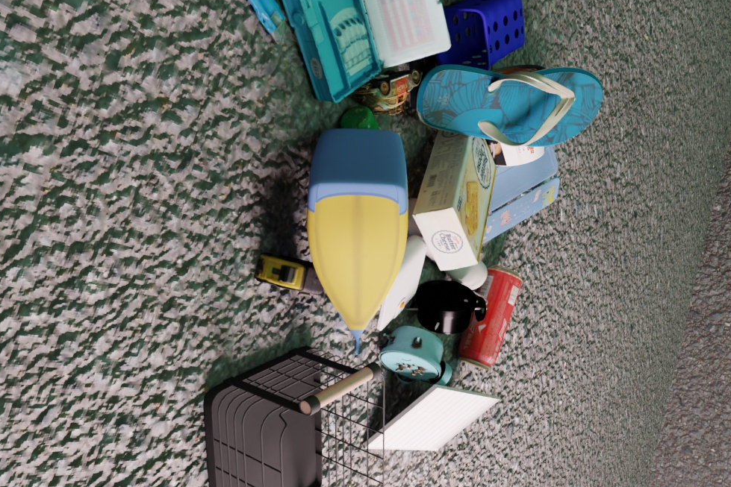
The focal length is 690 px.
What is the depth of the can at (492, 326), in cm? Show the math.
Edges: (508, 269), (473, 363)
Physical size parallel to the image plane: about 16.9 cm
Size in pixels = sqrt((508 - 473)^2 + (363 - 269)^2) = 100 px
Depth = focal length * physical size / size in pixels = 690 * 16.9 / 100 = 116.6 cm
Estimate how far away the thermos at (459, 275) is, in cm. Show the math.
Edges: (409, 209), (485, 281)
Physical size parallel to the image plane: about 15.4 cm
Size in pixels = sqrt((485 - 409)^2 + (281 - 209)^2) = 105 px
Depth = focal length * physical size / size in pixels = 690 * 15.4 / 105 = 101.2 cm
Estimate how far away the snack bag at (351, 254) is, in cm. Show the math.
Edges: (357, 129), (357, 353)
Physical size parallel to the image plane: about 24.9 cm
Size in pixels = 353 - 129 = 224 px
Depth = focal length * physical size / size in pixels = 690 * 24.9 / 224 = 76.7 cm
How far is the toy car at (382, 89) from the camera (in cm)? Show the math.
Edges: (352, 95), (421, 73)
Physical size parallel to the image plane: about 8.8 cm
Size in pixels = sqrt((421 - 352)^2 + (95 - 73)^2) = 72 px
Depth = focal length * physical size / size in pixels = 690 * 8.8 / 72 = 84.3 cm
